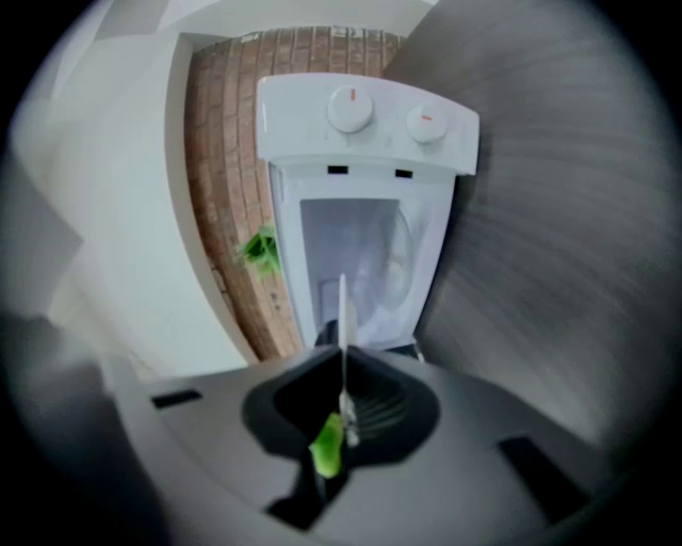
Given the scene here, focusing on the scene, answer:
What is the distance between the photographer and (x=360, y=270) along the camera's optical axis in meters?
0.53

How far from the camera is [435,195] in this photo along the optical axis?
18.2 cm

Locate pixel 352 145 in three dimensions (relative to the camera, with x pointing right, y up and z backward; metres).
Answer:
(0.007, 0.109, -0.121)

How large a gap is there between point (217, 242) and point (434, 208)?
0.69 m

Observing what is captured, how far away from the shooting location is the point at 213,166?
39.6 cm

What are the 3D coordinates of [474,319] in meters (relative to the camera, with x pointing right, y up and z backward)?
(0.178, -0.067, -0.178)

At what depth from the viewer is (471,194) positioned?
16.6 cm

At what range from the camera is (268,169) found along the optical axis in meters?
0.14

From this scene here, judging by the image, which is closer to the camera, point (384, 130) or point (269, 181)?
point (384, 130)

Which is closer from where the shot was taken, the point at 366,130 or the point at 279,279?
the point at 366,130

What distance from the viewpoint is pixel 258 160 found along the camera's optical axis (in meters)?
0.42

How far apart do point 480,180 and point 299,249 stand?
242mm

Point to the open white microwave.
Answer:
(367,116)

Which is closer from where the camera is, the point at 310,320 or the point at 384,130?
the point at 384,130

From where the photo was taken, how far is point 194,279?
0.45 meters

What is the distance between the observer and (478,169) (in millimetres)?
145

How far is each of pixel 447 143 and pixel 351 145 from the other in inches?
4.03

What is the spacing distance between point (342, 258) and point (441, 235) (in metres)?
0.32
